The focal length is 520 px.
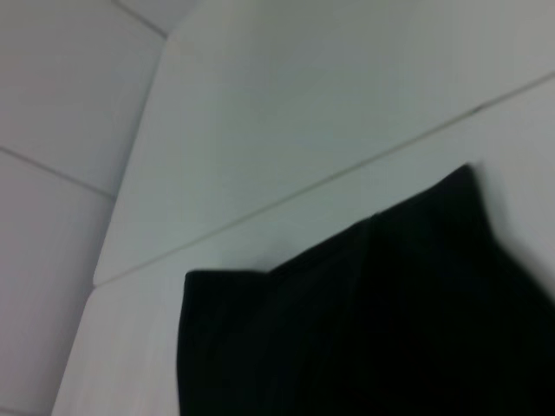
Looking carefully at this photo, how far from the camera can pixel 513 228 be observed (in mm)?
312

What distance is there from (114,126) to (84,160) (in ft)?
0.318

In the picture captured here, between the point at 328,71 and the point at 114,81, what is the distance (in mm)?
617

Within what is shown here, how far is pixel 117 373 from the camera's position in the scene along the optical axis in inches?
25.65

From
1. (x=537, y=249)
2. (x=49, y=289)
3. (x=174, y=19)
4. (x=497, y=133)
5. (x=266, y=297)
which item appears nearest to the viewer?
(x=537, y=249)

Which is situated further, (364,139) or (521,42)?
(364,139)

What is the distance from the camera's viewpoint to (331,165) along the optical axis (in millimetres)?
480

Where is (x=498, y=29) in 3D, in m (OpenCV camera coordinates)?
(0.159, -0.133, 0.390)

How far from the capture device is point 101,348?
72.4 centimetres

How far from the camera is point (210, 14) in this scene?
0.972 metres

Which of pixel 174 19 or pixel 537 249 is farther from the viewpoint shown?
pixel 174 19

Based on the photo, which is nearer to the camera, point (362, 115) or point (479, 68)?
point (479, 68)

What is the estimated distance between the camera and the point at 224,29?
2.875ft

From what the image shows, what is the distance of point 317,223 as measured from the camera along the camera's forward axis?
1.509ft

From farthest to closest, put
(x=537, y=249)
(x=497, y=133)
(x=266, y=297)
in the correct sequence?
(x=266, y=297) > (x=497, y=133) > (x=537, y=249)

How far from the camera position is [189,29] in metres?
1.038

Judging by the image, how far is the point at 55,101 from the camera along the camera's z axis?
945 mm

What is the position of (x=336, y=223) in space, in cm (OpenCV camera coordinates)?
(4.5, 1.1, 44.1)

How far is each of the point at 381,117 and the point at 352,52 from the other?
11.7cm

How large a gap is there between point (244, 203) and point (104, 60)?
2.010 feet

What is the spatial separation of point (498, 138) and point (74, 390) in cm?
65.5

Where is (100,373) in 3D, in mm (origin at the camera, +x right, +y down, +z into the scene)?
(-238, 214, 692)

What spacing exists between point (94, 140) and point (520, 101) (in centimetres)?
81.0
